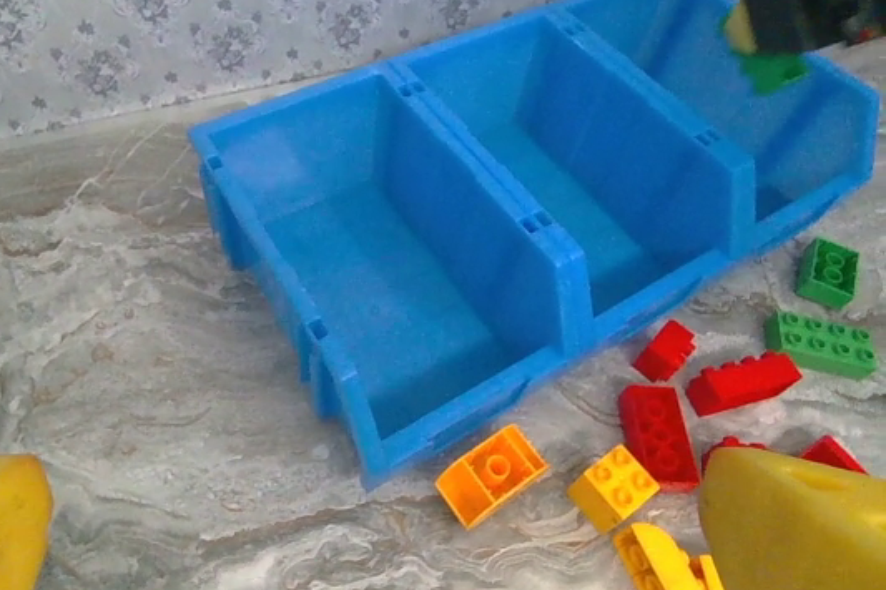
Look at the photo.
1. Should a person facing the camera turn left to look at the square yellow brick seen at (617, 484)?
Yes
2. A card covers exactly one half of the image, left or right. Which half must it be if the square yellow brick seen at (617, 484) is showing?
Left
